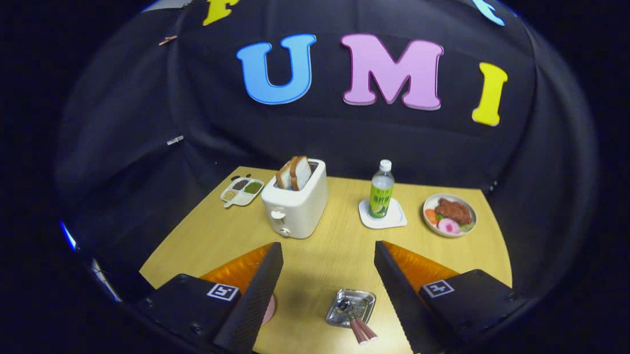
> Depth of the small shiny metal plate at (351, 306) from the viewer (cm)? Leave out the unit.
28
> What distance separates pixel (319, 101) from the camera (cm)? Leave out the unit.
61
> Not the pixel distance, the real one: how far is pixel (346, 278) from the white square coaster at (395, 218) (cm)? Leave out the unit.
25
> In this picture, how far from the camera is the white square coaster at (395, 218) (cm)? Leave out the unit.
51
> Depth estimate for the white toaster at (295, 207), please. Answer in cm. Leave out the unit.
42
> What distance separates the white toaster at (295, 207) from the wooden table at (325, 268) (cm)? Leave out the unit.
19
> How far is the wooden table at (325, 268) from where the picture was taken (cm)? Leave out the unit.
40
